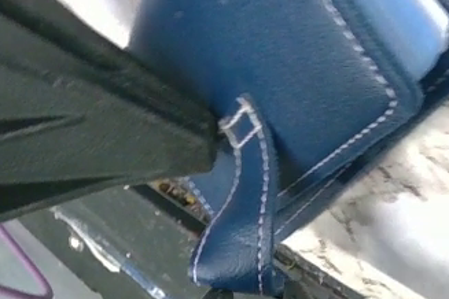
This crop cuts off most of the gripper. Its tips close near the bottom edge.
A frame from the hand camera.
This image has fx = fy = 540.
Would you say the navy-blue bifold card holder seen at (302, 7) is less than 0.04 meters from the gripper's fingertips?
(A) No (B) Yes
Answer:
(A) No
